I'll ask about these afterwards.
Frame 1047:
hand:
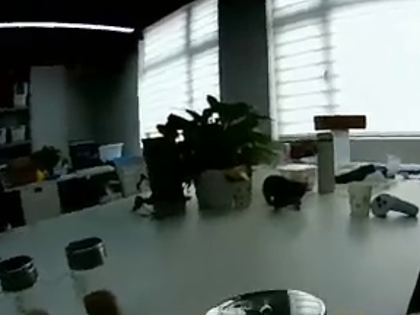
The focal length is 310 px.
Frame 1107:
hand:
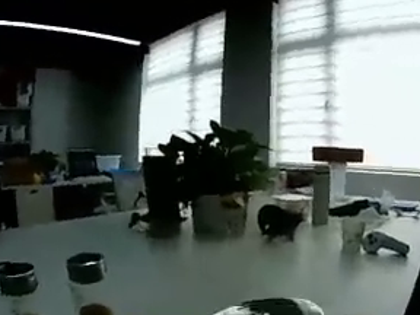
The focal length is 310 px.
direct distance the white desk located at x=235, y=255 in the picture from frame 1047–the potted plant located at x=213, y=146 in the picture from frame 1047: 45.5 centimetres
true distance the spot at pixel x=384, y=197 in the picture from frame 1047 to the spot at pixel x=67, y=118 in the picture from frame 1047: 506.4 centimetres
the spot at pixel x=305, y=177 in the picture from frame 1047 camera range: 103.3 centimetres
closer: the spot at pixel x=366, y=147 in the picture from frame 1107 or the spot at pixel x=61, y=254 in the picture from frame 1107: the spot at pixel x=61, y=254 in the picture from frame 1107
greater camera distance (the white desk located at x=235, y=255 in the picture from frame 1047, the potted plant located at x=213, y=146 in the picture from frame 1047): the potted plant
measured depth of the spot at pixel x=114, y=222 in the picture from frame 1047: 95.0 centimetres
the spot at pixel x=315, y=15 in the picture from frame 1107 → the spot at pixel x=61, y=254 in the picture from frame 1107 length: 265.7 centimetres
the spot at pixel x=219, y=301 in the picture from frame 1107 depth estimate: 49.7 centimetres
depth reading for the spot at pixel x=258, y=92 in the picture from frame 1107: 281.9 centimetres
